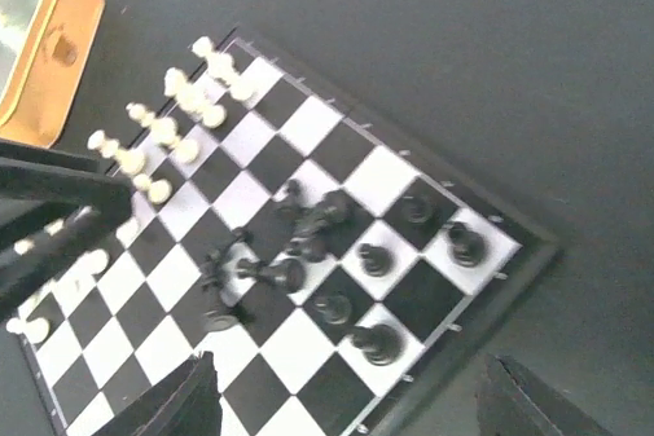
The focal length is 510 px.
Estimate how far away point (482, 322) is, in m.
0.227
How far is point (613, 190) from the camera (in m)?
0.239
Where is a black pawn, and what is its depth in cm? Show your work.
Pixel: (380, 342)
Opposite edges: (363, 327), (396, 359)
Size in the image = √((396 - 363)² + (359 - 327)²) = 46 px
Actual size ≈ 2.1 cm
Depth = focal length × actual size / size in the image = 510 × 2.1 / 46 = 23.3 cm
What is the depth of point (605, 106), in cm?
25.5
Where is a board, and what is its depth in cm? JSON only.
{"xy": [310, 410], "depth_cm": 24.5}
